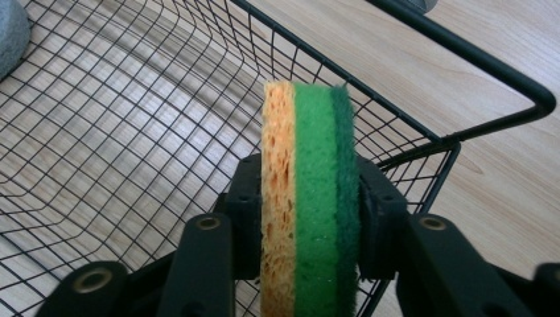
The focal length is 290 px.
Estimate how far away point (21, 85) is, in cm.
18.3
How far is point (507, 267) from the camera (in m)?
0.183
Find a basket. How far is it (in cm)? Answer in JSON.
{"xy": [131, 93], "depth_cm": 18.8}
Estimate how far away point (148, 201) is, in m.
0.171
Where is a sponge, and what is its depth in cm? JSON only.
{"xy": [309, 223], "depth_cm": 7.4}
